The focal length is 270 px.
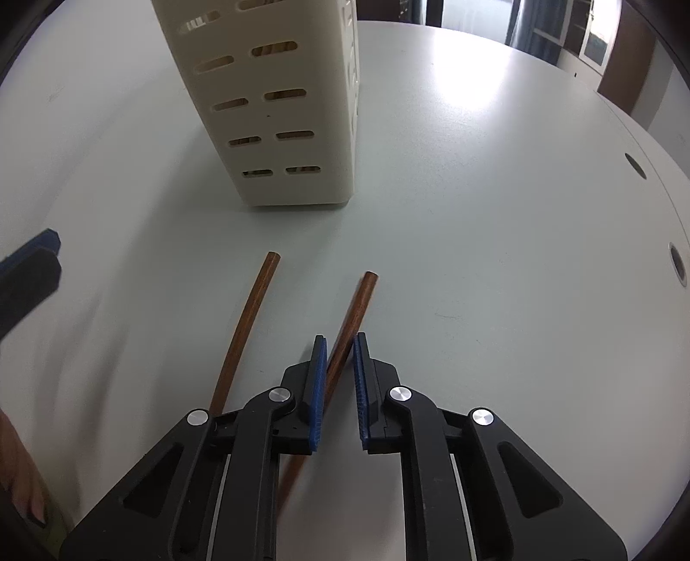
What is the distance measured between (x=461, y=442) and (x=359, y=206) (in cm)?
12.9

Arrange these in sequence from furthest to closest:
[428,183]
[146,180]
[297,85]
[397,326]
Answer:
[146,180] > [428,183] > [397,326] > [297,85]

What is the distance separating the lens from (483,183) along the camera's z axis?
0.156 m

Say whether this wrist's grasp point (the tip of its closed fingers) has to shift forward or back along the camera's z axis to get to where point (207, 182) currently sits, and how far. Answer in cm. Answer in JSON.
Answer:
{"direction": "forward", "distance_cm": 4.1}

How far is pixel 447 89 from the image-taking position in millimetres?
216

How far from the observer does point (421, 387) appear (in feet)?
0.357

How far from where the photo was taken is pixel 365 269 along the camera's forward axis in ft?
0.438

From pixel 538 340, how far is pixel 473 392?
4.8cm

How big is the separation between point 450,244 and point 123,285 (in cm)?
21.7

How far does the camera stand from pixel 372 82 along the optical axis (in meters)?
0.222

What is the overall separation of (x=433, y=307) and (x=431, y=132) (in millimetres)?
146

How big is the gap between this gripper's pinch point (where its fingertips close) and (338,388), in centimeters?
2.1

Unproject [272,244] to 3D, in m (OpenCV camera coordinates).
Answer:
(-0.041, -0.021, 0.143)

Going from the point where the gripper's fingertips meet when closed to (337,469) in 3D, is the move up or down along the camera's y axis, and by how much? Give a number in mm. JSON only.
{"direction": "down", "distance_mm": 45}

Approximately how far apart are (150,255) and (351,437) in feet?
0.555

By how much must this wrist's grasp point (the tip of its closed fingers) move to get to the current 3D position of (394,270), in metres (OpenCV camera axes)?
(0.023, -0.043, 0.003)

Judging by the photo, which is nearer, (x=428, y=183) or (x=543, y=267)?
(x=543, y=267)

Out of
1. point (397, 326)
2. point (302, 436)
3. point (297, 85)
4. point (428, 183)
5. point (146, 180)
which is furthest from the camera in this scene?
point (146, 180)

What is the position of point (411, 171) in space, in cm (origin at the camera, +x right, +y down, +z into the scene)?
(4.3, -7.3, 16.0)

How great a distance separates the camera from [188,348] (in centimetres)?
12.0

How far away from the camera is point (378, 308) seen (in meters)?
0.125

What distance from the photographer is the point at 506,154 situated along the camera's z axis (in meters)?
0.170

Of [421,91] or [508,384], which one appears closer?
[508,384]

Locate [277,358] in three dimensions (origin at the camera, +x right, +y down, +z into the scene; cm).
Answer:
(-3.2, 3.5, 11.7)

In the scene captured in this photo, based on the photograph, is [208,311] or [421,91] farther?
[421,91]

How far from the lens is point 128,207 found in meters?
0.173

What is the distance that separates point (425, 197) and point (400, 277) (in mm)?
57
